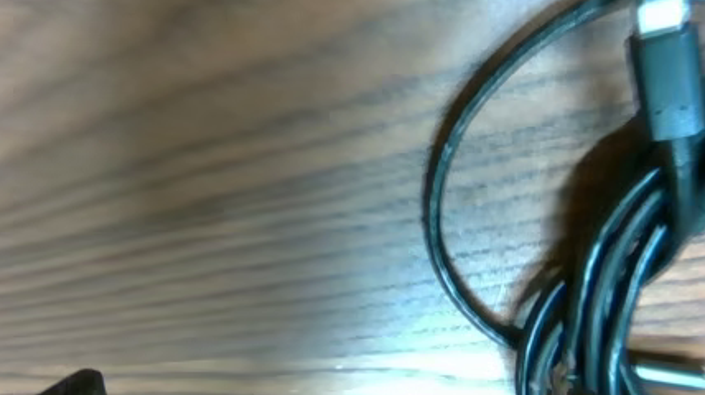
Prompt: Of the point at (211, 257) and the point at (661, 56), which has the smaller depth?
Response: point at (661, 56)

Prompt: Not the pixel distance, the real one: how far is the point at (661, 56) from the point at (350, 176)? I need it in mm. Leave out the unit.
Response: 78

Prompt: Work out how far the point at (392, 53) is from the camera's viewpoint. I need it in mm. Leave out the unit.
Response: 136

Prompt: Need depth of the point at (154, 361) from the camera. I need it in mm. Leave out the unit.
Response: 184

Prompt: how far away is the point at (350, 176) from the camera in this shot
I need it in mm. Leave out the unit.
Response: 151

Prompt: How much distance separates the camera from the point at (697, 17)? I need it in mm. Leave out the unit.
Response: 129

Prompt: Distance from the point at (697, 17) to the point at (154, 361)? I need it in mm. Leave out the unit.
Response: 189

